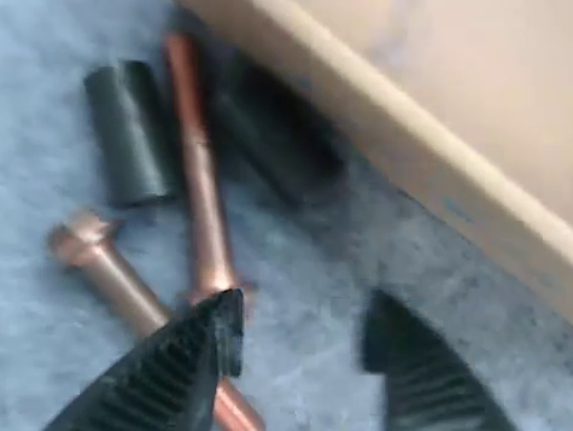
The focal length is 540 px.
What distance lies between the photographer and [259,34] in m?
0.110

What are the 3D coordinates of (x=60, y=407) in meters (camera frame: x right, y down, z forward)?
(-0.061, 0.051, 0.148)

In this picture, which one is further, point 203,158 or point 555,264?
point 203,158

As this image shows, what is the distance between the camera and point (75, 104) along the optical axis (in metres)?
0.146

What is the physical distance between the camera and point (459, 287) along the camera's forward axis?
0.147m

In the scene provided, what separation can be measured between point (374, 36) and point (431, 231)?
0.054 m

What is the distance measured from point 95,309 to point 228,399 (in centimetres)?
4.3

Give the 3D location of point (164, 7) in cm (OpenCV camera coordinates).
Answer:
(-3.3, -5.6, 14.6)

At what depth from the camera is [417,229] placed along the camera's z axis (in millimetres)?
147

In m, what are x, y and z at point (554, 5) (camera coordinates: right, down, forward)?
(0.071, -0.056, 0.144)

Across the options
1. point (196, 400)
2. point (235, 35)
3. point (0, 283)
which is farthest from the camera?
point (0, 283)

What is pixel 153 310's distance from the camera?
0.458 feet

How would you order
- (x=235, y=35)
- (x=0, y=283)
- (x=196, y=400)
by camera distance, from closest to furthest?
(x=196, y=400) → (x=235, y=35) → (x=0, y=283)

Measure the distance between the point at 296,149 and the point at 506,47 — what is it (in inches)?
2.51

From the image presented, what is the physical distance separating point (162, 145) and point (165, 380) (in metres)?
0.060

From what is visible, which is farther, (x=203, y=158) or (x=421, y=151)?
(x=203, y=158)

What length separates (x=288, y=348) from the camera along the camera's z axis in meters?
0.147

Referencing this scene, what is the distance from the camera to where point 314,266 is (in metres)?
0.147

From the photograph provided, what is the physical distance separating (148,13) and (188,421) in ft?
0.348

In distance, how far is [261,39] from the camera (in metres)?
0.112

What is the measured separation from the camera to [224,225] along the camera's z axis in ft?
0.461

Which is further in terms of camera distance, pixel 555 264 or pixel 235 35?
pixel 235 35

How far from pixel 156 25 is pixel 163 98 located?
20mm
